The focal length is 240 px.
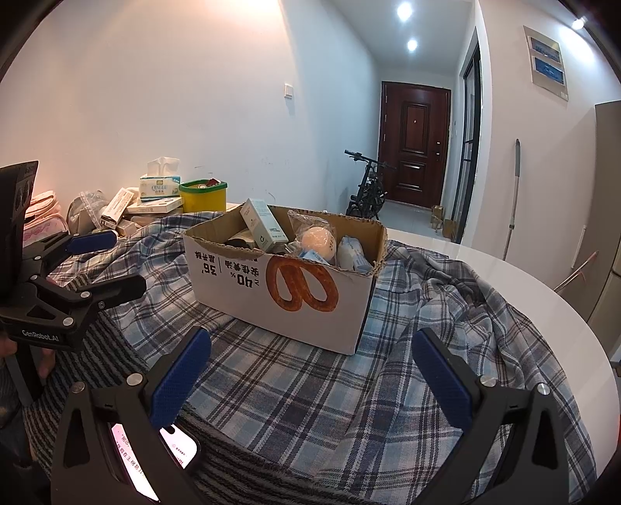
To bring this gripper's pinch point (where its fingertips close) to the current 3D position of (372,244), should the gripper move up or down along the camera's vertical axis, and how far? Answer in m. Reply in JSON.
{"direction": "up", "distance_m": 0.056}

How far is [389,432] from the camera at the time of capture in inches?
5.49

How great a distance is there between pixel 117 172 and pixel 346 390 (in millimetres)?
856

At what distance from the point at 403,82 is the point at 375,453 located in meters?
4.431

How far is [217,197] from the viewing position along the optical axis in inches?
22.24

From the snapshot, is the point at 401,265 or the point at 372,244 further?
the point at 401,265

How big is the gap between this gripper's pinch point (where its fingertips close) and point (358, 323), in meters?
0.084

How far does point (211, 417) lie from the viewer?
0.151 meters

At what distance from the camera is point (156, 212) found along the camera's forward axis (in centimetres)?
50.9

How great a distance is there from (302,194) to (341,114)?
3.375 feet

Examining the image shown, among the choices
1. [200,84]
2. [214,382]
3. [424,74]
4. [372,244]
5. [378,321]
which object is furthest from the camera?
[424,74]

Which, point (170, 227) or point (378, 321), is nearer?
point (378, 321)

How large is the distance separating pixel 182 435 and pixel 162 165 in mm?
678

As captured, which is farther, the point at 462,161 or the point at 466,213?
the point at 462,161

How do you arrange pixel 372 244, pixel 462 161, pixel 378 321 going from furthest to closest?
pixel 462 161, pixel 372 244, pixel 378 321

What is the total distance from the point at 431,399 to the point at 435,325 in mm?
82

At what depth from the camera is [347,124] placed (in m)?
2.221

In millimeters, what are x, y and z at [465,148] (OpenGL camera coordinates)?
(1783, 1268, -2081)

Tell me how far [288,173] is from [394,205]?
9.209ft

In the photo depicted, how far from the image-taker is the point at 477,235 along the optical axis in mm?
1245

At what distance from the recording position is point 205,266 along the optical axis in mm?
247

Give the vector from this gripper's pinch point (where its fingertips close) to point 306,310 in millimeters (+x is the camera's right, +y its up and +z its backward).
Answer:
(-3, -10, -87)

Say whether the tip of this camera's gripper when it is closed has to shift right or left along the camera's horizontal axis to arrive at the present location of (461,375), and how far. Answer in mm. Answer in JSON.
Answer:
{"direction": "right", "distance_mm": 48}

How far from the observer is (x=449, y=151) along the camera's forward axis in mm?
3061

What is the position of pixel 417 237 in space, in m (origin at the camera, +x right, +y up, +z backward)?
(0.263, 0.055, -0.538)

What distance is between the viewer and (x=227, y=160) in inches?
39.69

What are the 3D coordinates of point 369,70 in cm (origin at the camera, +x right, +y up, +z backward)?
(83.4, 262.0, -245.5)
